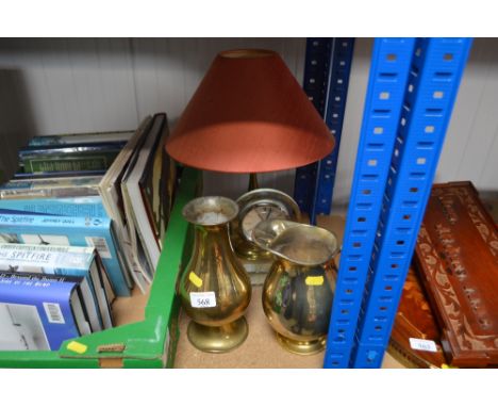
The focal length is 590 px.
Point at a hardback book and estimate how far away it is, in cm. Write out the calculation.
Pixel: (117, 199)
Endpoints: (143, 120), (143, 291)
Size in pixels = 291 - 120 = 171 px
Real size ≈ 26.7 cm
Depth = focal length * real size / size in pixels = 590 * 26.7 / 171 = 92.1 cm
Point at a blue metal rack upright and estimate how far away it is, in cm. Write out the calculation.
Pixel: (391, 189)
Endpoints: (349, 364), (426, 38)
Size in pixels = sqrt((426 - 349)^2 + (364 - 38)^2) = 335 px
Real size ≈ 37.2 cm
Depth = focal length * real size / size in pixels = 590 * 37.2 / 335 = 65.5 cm
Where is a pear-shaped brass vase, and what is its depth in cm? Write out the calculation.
Pixel: (214, 278)
Endpoints: (209, 196), (218, 352)
Size in pixels = sqrt((218 - 209)^2 + (352 - 196)^2) = 156 px
Real size ≈ 22.6 cm
Depth = focal length * real size / size in pixels = 590 * 22.6 / 156 = 85.5 cm
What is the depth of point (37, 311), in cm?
81.3
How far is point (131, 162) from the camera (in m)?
0.937
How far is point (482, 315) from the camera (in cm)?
84.9
